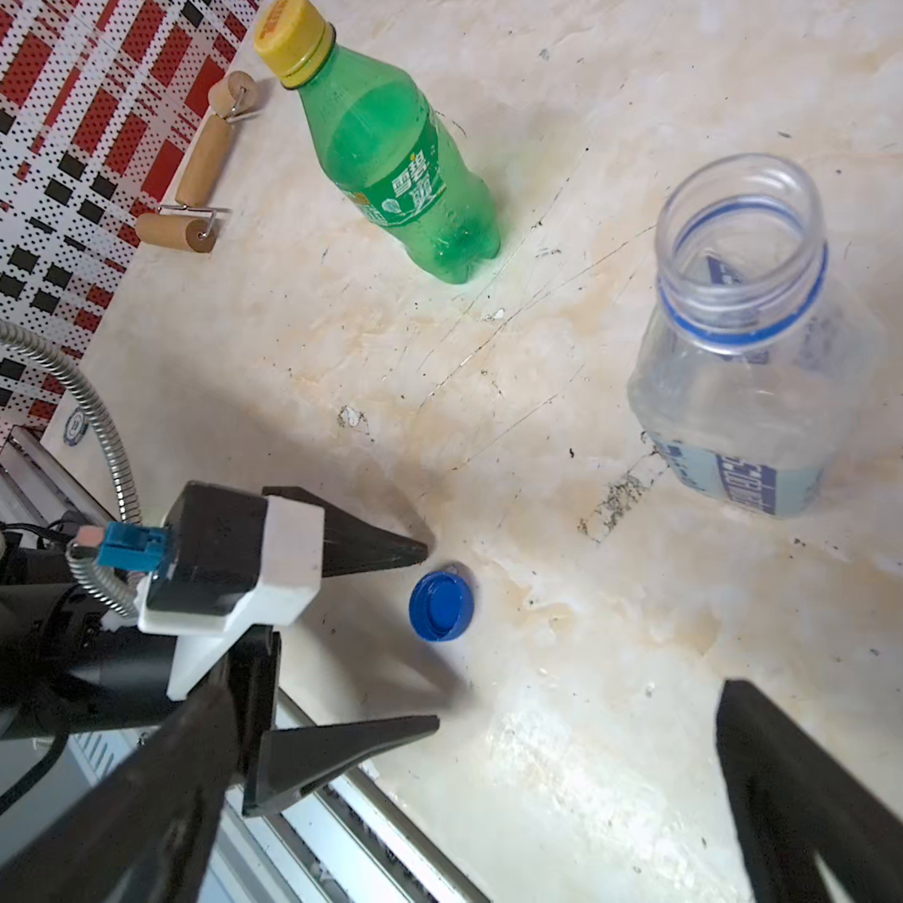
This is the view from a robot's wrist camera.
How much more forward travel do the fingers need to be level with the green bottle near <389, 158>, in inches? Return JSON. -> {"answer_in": 8.7}
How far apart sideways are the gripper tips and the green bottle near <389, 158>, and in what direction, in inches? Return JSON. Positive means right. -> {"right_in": -1.8}
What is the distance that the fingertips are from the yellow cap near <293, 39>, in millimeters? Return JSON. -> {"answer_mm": 243}
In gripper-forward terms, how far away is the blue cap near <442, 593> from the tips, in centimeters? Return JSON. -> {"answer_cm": 15.2}
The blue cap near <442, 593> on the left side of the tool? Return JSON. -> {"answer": true}
